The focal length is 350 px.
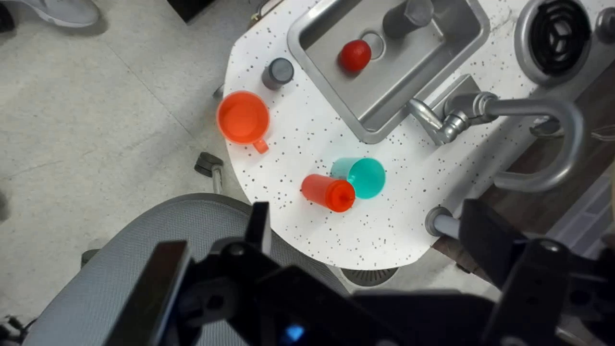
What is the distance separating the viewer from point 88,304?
1.655ft

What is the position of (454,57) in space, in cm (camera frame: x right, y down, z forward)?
(20.6, -16.2, 49.2)

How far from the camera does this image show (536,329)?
0.231 feet

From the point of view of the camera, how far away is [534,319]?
0.073 metres

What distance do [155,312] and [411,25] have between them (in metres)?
0.483

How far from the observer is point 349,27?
50.0 cm

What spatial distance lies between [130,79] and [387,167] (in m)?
0.722

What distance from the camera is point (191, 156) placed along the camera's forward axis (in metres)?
0.942

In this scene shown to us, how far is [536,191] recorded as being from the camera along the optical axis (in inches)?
13.25

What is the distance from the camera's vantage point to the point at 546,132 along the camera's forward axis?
0.424 metres

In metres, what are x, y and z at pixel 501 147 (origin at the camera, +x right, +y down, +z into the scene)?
(0.287, -0.037, 0.518)

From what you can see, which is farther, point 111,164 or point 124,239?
point 111,164

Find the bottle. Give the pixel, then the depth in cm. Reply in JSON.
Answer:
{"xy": [319, 190], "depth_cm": 39.3}

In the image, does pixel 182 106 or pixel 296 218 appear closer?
pixel 296 218

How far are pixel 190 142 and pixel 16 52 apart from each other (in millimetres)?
432

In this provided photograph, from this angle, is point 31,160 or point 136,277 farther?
point 31,160

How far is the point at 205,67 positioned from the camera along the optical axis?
92.1 centimetres

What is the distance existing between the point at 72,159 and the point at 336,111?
0.755 meters
